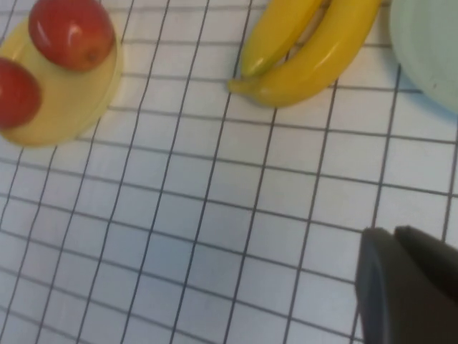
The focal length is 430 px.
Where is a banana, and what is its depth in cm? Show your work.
Position in the image: (285, 18)
Opposite edges: (256, 23), (292, 44)
Apparent size = sqrt((292 - 256)^2 + (44 - 23)^2) = 42 px
Physical size ≈ 3.8 cm
Distance = focal length * physical size / apparent size = 430 * 3.8 / 42 = 38.9 cm
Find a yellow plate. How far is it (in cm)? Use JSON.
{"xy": [76, 98], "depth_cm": 48.0}
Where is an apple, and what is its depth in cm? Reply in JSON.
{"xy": [72, 31], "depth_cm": 41.8}
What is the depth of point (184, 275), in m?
0.383
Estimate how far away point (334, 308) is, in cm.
33.1
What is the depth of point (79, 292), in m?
0.418
